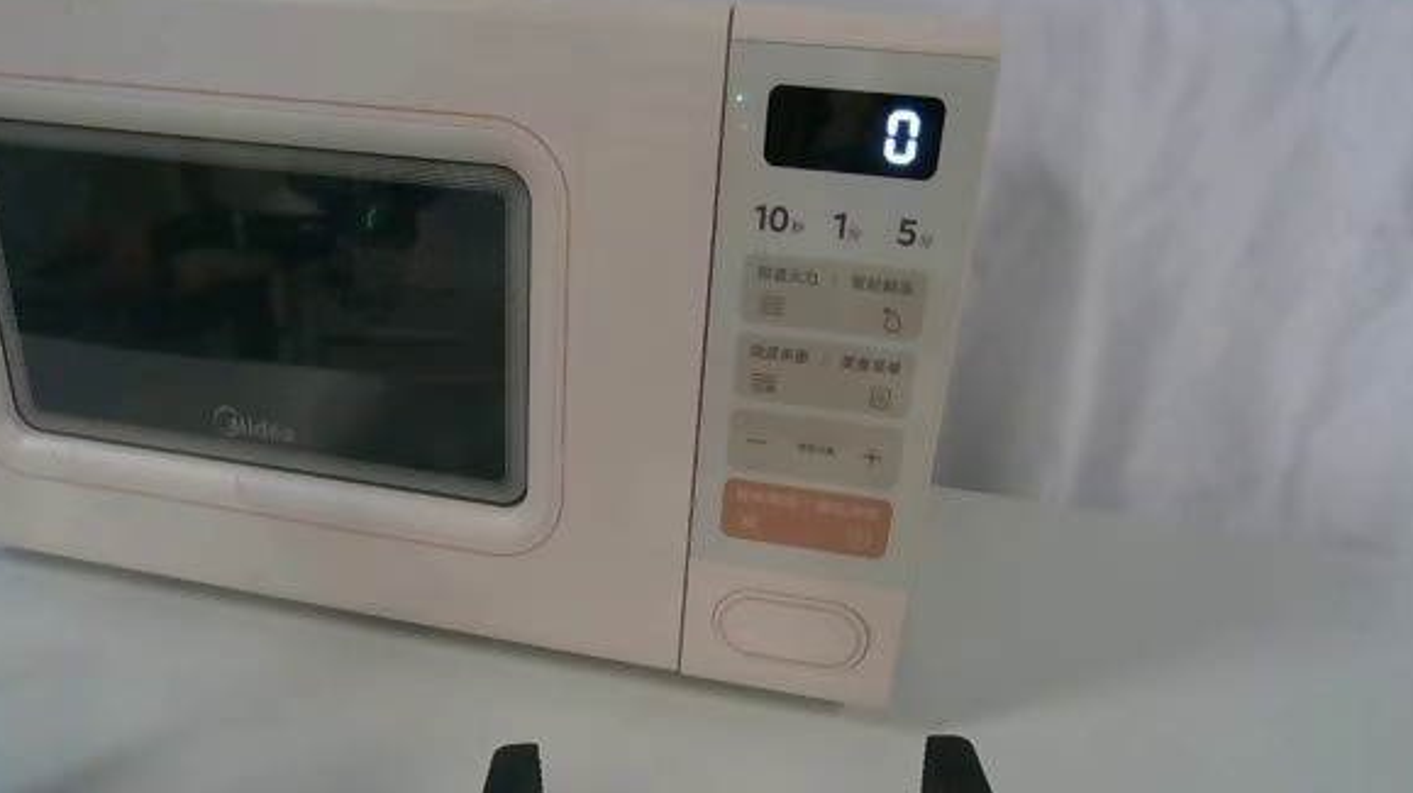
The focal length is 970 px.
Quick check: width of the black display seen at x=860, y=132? Approx. 23 millimeters.
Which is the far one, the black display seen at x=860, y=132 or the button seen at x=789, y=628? The button.
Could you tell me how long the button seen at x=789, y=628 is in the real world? Approx. 56 millimeters.
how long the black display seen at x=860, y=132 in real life Approx. 53 millimeters.
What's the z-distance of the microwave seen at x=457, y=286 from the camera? Approx. 342 millimeters.
